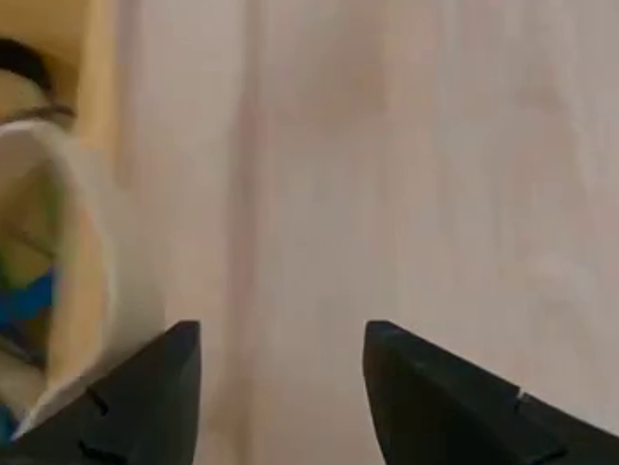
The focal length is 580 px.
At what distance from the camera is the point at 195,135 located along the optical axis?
20.6 centimetres

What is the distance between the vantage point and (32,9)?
0.563ft

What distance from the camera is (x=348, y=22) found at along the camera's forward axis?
8.92 inches

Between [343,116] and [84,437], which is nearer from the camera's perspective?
[84,437]

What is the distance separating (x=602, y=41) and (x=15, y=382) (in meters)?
0.239

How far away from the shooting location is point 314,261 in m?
0.199

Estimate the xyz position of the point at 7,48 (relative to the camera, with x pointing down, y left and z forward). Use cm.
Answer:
(-6.2, 10.2, 18.2)

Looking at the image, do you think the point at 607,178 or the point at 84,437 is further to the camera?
the point at 607,178

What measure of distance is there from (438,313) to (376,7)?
0.119 m

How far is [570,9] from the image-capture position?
23.8 centimetres

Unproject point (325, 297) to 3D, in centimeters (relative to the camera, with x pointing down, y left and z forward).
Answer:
(2.2, -0.5, 19.6)

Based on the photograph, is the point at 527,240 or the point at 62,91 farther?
the point at 527,240

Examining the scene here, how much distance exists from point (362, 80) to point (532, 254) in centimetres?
8.6

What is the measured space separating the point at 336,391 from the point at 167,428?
0.120 m

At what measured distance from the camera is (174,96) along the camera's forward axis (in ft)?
0.689

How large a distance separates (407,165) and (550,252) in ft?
0.185

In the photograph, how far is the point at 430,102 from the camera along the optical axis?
8.68 inches

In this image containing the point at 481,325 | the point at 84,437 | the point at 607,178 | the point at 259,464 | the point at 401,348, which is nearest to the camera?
the point at 84,437

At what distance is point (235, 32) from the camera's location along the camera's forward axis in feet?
0.722

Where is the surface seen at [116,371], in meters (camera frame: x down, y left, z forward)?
(0.020, 0.027, 0.078)

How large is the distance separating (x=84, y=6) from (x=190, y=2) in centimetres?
6.2

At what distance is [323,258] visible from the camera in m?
0.199

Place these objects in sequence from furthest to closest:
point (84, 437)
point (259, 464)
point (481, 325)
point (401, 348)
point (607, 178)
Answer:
point (607, 178) → point (481, 325) → point (259, 464) → point (401, 348) → point (84, 437)
